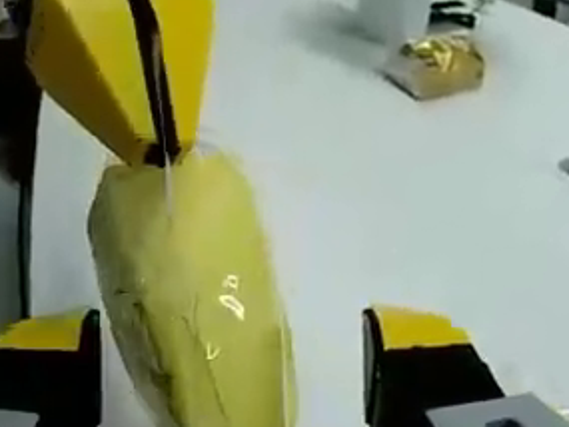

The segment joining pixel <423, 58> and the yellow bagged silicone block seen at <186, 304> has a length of 561 mm.
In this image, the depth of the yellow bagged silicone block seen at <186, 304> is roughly 81 mm.
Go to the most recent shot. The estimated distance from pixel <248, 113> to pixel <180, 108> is 503 mm.
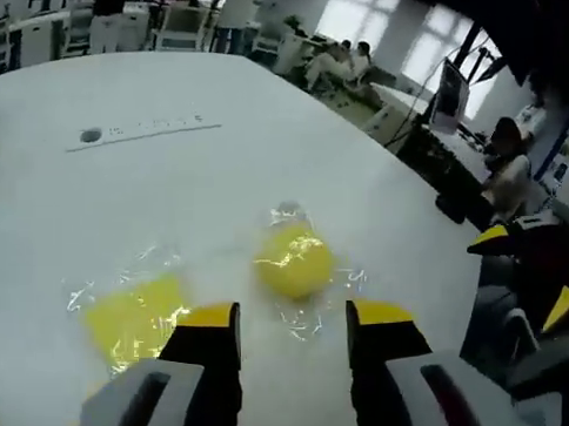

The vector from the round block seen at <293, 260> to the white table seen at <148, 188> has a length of 205 mm.
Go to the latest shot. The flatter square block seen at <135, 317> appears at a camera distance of 150 mm.
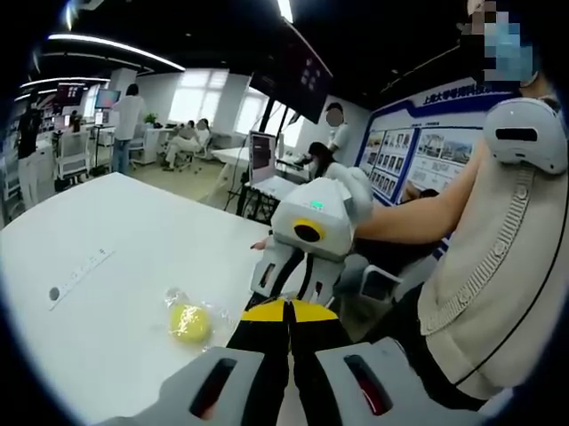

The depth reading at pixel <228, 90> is 3940 mm.
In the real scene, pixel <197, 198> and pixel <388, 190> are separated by 2798 mm, point to point.
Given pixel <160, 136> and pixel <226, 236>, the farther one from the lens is pixel <160, 136>.
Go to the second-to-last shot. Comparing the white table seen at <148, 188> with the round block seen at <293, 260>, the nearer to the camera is the round block.
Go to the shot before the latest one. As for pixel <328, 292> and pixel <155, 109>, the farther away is pixel <155, 109>.
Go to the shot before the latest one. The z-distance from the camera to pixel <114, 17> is 1418 mm.
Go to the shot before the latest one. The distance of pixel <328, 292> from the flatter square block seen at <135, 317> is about 204 mm.
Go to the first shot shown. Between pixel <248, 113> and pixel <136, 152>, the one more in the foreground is pixel <136, 152>.
